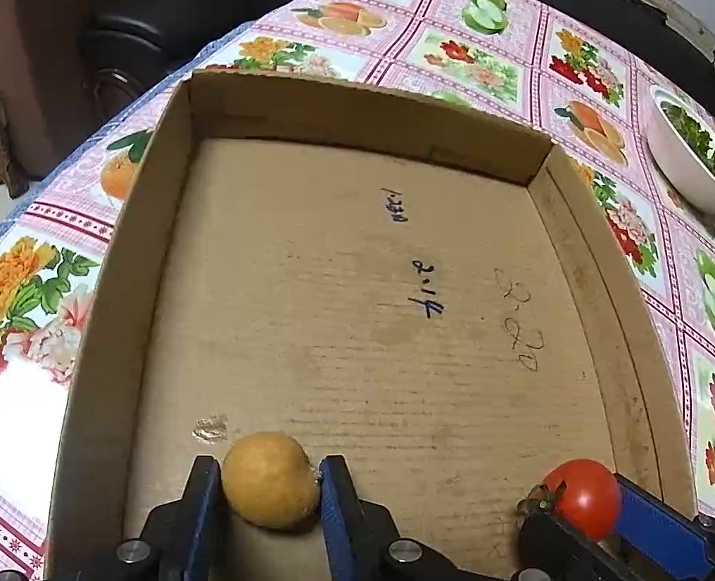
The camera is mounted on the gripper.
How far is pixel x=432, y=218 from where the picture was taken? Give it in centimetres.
~20.5 cm
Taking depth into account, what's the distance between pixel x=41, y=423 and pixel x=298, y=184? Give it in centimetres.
~14.8 cm
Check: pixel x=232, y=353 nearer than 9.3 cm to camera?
no
